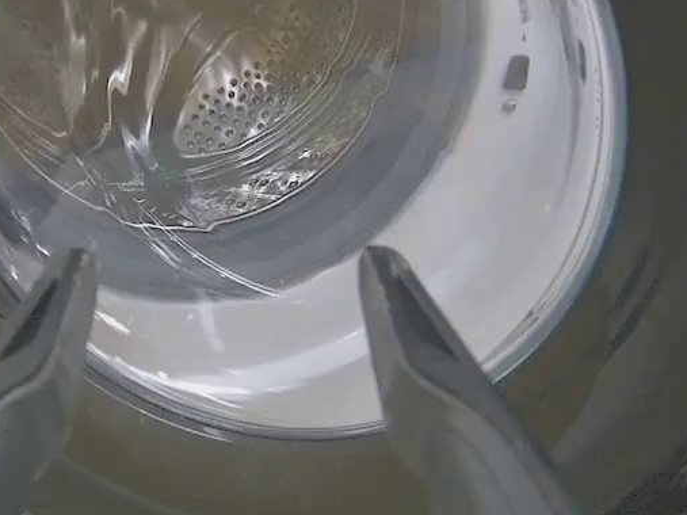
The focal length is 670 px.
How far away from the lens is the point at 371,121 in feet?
1.47

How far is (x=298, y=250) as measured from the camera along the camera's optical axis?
1.529ft

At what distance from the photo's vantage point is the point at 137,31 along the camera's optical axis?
1.242 feet

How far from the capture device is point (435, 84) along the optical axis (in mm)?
438

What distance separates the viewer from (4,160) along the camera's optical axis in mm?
373

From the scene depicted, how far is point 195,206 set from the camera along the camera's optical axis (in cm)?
44.2

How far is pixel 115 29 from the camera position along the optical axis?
37.3cm

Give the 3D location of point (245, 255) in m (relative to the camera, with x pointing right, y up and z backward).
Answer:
(-0.070, 0.001, -0.460)

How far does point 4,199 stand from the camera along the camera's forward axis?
0.38 meters

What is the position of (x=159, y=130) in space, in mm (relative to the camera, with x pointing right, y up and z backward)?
(-120, 81, -413)

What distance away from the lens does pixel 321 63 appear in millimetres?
420

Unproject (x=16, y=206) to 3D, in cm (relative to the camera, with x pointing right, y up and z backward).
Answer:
(-20.3, 3.1, -38.5)
